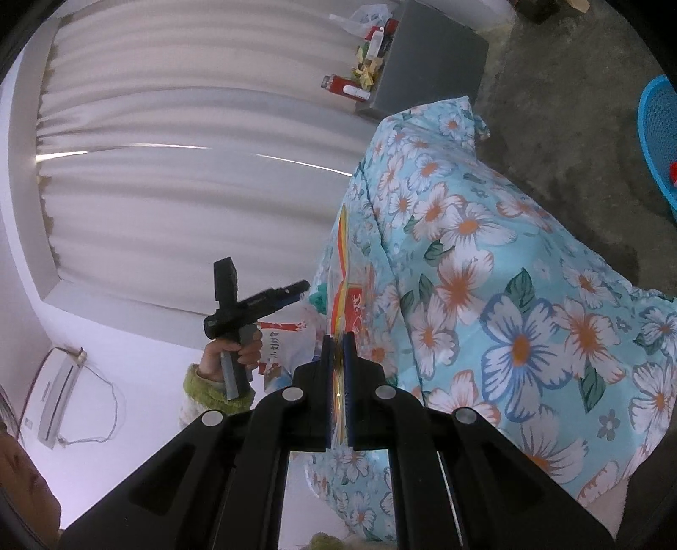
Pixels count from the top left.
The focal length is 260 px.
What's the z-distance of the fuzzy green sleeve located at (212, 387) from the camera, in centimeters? Roughly 36.2cm.
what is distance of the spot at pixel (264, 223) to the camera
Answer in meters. Roughly 1.285m.
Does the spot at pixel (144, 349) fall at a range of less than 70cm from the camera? No.
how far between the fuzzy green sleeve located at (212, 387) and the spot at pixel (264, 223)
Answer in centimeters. Roughly 104.6cm.
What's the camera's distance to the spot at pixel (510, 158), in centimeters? Roughly 61.9cm.
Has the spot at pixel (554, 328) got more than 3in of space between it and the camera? Yes.
